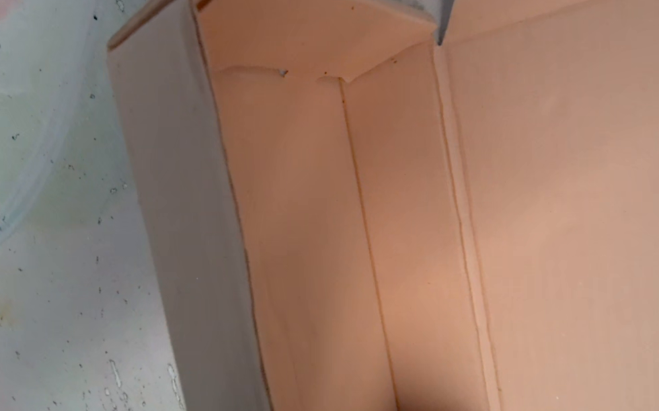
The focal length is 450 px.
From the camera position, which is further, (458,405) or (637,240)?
(458,405)

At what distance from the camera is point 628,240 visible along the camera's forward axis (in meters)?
0.157

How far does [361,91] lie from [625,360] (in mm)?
127

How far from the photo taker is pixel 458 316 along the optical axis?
0.175m

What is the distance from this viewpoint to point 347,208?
0.550ft

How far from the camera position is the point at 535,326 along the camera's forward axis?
0.170m

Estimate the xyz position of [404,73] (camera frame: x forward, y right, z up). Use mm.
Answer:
(169, 27, 45)

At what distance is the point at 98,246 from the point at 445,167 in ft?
0.640

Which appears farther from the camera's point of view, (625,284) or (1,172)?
(1,172)

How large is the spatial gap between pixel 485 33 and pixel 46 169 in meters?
0.243

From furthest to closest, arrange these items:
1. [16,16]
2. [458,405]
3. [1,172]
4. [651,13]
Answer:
[1,172] > [16,16] > [458,405] > [651,13]

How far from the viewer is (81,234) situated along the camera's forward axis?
253 millimetres

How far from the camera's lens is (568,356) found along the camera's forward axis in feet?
0.551

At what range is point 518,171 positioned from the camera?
165 mm

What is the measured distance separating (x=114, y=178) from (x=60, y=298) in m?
0.091

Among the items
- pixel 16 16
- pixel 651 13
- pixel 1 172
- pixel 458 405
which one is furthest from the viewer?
pixel 1 172

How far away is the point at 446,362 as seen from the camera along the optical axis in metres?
0.178

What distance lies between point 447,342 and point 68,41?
23.4cm

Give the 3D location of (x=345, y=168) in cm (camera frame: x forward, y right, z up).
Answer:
(16.9, 0.5, 1.2)

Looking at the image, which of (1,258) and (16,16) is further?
(1,258)

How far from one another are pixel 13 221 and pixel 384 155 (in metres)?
0.246

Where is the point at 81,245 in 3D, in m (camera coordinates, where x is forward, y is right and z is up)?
(0.255, -0.146, -0.022)

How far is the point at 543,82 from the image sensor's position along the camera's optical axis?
0.519 feet
